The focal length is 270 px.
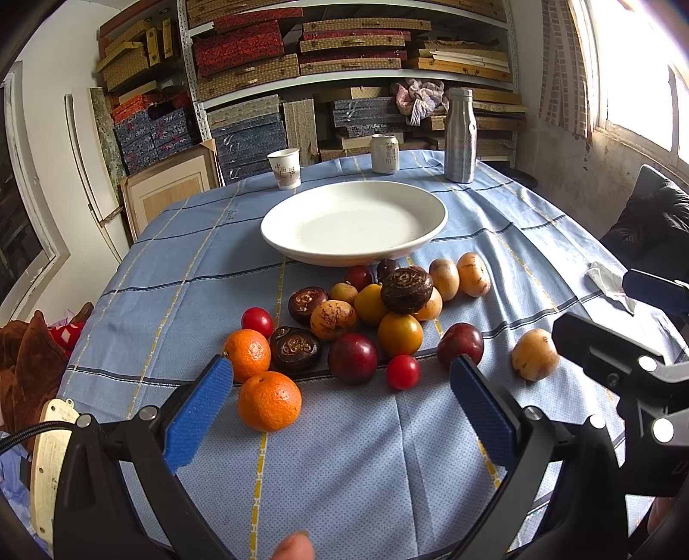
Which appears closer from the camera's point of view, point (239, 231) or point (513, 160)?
point (239, 231)

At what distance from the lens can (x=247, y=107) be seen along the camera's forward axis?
1.109 m

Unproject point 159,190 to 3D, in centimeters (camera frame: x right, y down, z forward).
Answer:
(-100.2, -51.5, 114.6)

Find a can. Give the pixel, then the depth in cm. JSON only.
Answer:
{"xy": [384, 147], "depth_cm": 52.9}

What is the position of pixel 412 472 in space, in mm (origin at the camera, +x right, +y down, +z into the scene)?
(48, 125, 139)

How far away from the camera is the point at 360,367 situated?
0.625 ft

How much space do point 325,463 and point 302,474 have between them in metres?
0.018

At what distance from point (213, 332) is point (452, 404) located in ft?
0.802

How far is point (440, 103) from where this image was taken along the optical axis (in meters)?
1.120

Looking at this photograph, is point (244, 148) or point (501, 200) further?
point (244, 148)

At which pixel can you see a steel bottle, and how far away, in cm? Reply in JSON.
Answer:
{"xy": [460, 136], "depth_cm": 44.8}

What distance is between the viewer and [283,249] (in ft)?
0.941

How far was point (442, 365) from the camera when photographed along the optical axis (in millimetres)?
197

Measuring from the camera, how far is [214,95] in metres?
0.993

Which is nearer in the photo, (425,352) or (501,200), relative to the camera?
(425,352)

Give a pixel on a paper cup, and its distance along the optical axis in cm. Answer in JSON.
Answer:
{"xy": [284, 168], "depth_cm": 53.3}

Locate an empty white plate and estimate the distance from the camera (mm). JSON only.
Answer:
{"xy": [353, 222], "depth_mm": 390}

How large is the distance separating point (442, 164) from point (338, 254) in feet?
1.689

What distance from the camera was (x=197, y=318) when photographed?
282 millimetres

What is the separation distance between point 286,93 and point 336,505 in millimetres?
1621

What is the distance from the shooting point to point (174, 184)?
1153 millimetres
